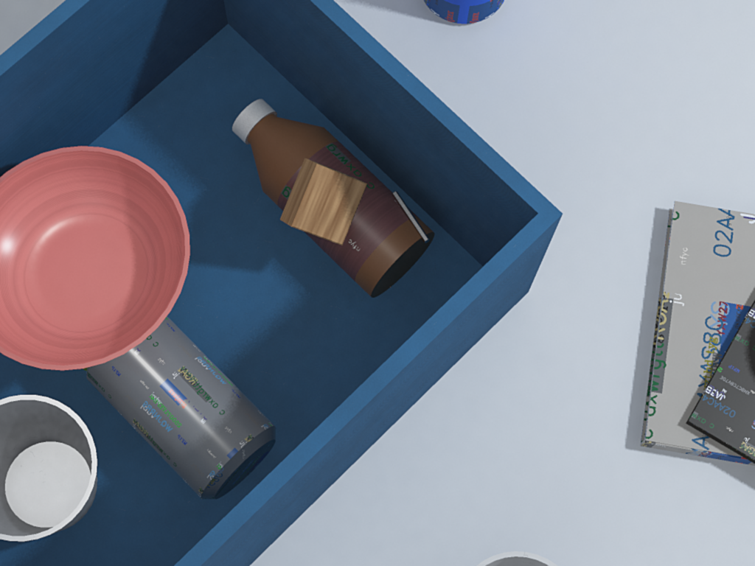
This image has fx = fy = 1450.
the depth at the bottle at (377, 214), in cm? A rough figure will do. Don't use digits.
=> ninety-four centimetres
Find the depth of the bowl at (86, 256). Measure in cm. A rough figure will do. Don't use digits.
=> ninety-three centimetres
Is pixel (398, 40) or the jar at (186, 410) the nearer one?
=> the jar at (186, 410)
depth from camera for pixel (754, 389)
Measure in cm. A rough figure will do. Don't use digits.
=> ninety-five centimetres
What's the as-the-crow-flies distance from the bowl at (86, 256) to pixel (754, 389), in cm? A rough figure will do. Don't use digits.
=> forty-four centimetres
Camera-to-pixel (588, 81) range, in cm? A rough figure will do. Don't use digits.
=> one hundred four centimetres
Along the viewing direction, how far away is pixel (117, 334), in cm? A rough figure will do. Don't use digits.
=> ninety centimetres
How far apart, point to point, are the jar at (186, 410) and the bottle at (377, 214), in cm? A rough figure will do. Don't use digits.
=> eighteen centimetres
